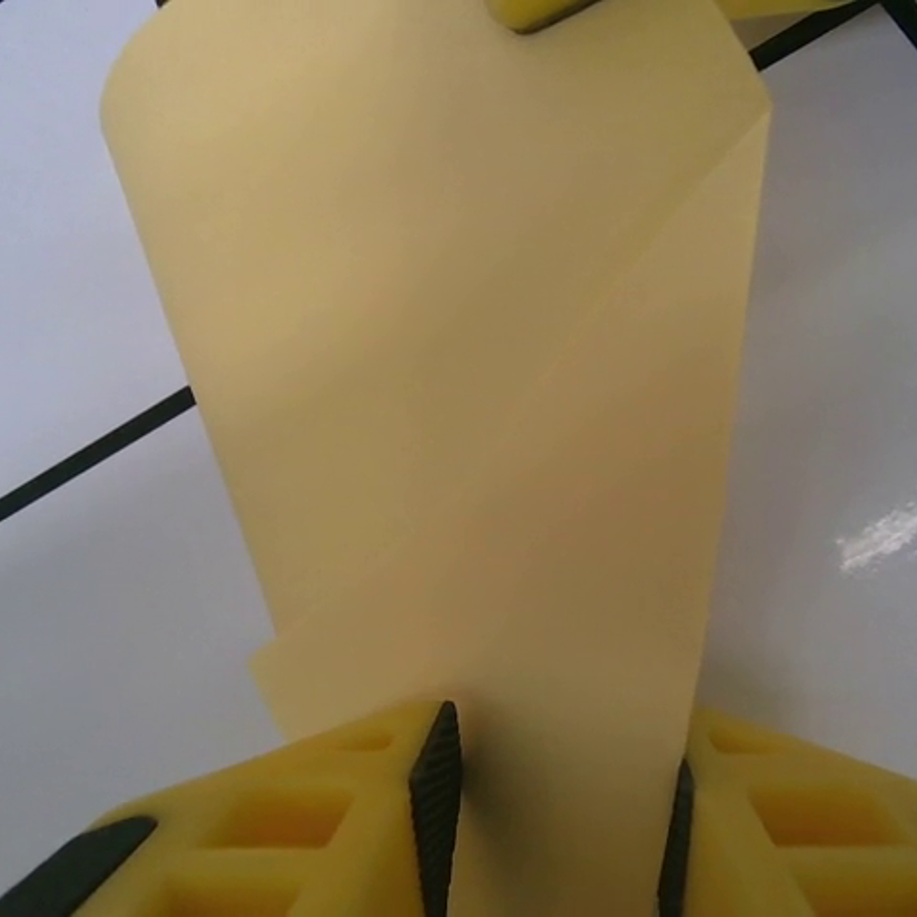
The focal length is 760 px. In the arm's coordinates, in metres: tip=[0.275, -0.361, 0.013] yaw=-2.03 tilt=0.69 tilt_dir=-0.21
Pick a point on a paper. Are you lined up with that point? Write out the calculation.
Paper: at (451, 243)
Going straight down, the gripper lands at: (555, 737)
Offset right in the picture: about -0.015 m
Offset up in the picture: about 0.068 m
Picture right, in the arm's axes = (cos(yaw), sin(yaw)) = (cos(-2.03), sin(-2.03)) = (-0.443, -0.896)
Picture up, in the arm's axes = (-sin(yaw), cos(yaw)) = (0.896, -0.443)
Move = offset right * picture right + offset up * picture up = -0.015 * (-0.443, -0.896) + 0.068 * (0.896, -0.443) = (0.068, -0.017) m
New position = tip + move = (0.275, -0.361) + (0.068, -0.017) = (0.343, -0.378) m
Length of the move = sqrt(0.068^2 + (-0.017)^2) = 0.070 m
Lined up (within 0.02 m)? 0.070 >= 0.02, so no
